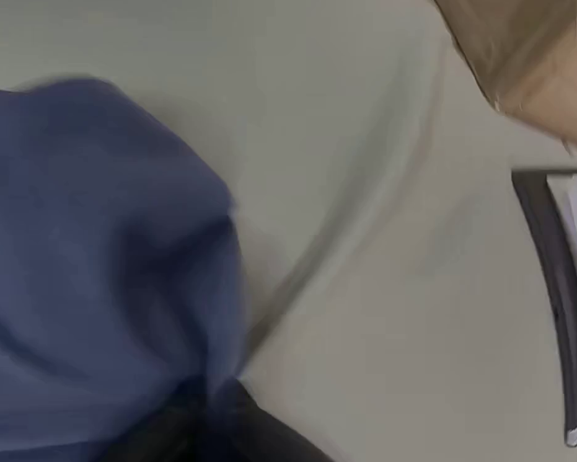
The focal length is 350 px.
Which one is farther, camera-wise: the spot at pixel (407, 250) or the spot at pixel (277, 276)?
The spot at pixel (407, 250) lies farther out.
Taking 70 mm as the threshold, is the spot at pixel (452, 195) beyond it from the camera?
yes
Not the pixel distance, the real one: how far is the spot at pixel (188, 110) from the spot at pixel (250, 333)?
Estimated: 91 mm.
